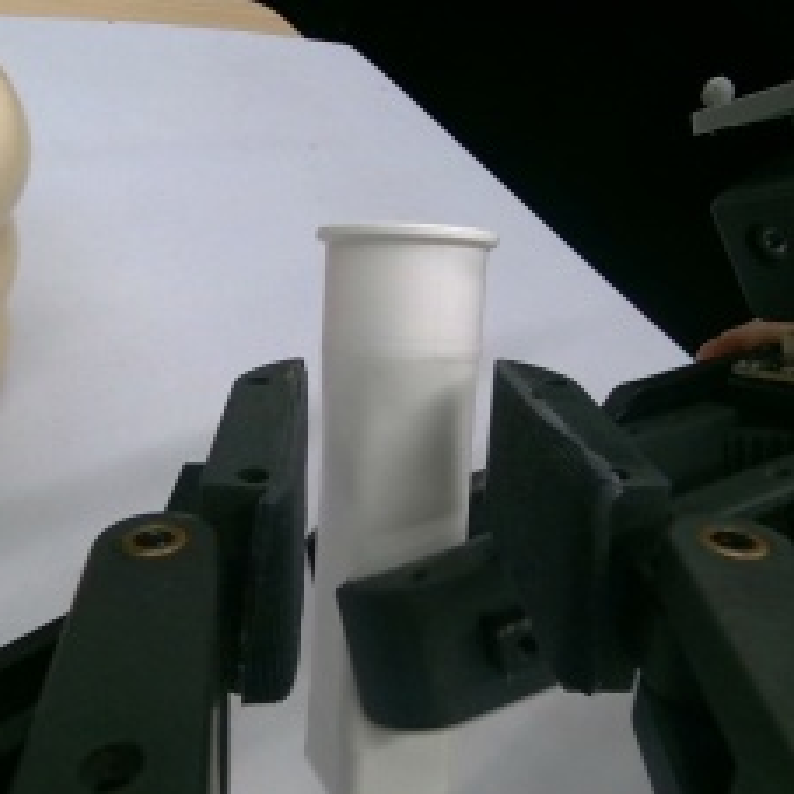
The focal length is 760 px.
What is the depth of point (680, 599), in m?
0.065
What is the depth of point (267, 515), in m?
0.075
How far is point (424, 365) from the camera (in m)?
0.098
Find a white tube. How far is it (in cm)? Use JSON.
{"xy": [403, 271], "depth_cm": 9.7}
